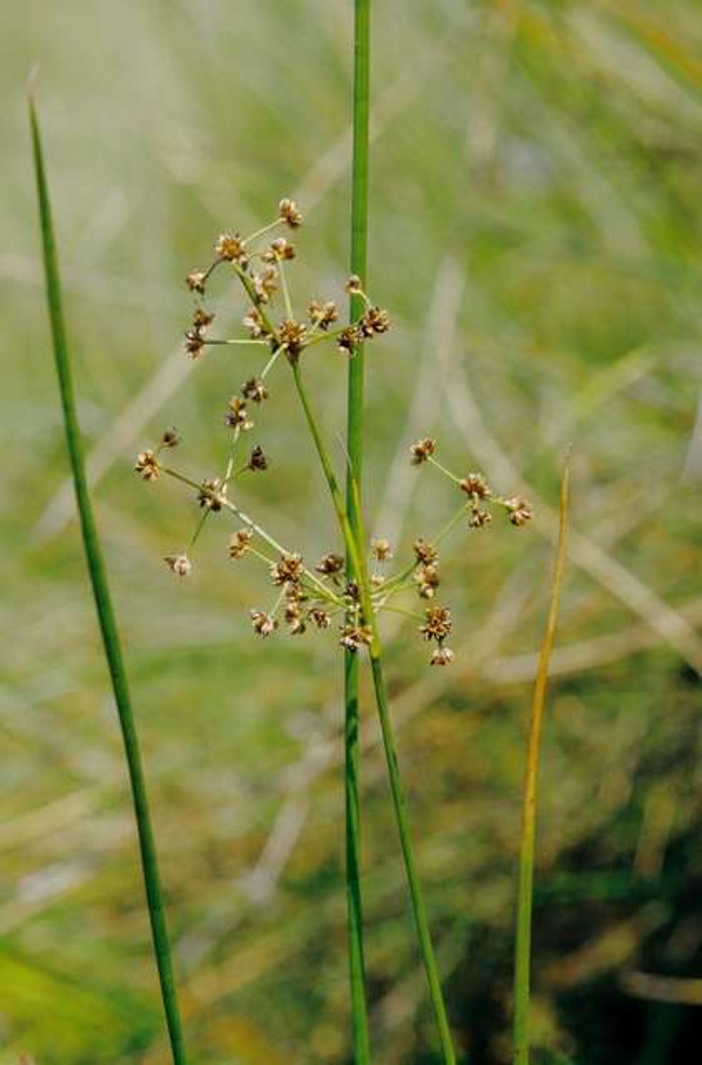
What is the distance between the camera and the clustered brown florets at (222,490)? Tell me briefly. 378 millimeters or so.
How much distance separates the camera from the tall green stem at (383,713)? Tell me briefly. Somewhere near 364 millimeters.
What is the distance between the tall green stem at (383,713) and the clustered brown florets at (222,490), measured point to point? Tell me briefly. Roughly 51 millimeters.
Is the plant stem at (108,609) at less than 800 millimeters from the camera? True or false? True.
Compute the depth of the slender green leaf at (529,796) in camera coordinates. Tell me briefly. Maybe 386 millimeters.
